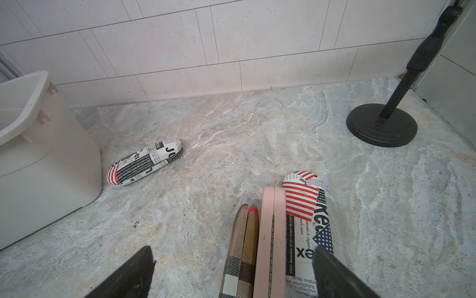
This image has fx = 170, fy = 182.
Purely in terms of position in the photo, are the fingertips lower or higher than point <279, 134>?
Lower
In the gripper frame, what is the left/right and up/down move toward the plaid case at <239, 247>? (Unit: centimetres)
Right 0.9 cm, down 8.8 cm
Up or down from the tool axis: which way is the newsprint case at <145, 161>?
Down
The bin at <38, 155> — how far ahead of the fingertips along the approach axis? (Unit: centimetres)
Approx. 14.9 cm
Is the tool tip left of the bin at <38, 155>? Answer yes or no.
No
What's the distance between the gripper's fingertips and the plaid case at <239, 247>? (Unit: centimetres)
Approx. 11.3 cm
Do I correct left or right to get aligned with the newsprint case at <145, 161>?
Left
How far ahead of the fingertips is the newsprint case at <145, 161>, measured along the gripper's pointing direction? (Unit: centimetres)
Approx. 24.0 cm
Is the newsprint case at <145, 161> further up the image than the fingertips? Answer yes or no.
Yes
